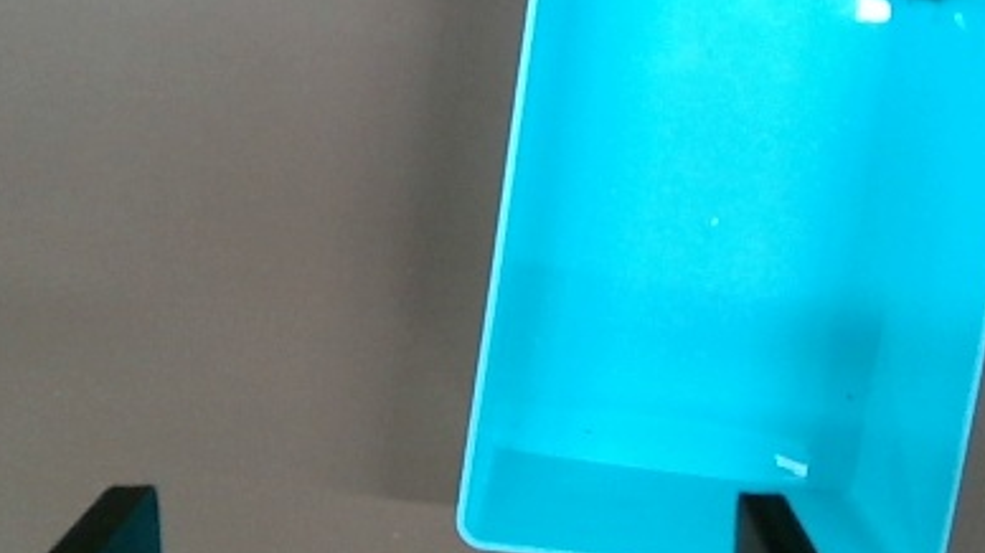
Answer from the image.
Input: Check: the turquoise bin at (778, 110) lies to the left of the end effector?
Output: No.
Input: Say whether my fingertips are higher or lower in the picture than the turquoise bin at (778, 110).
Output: Lower.
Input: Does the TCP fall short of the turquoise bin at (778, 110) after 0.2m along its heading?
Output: Yes.
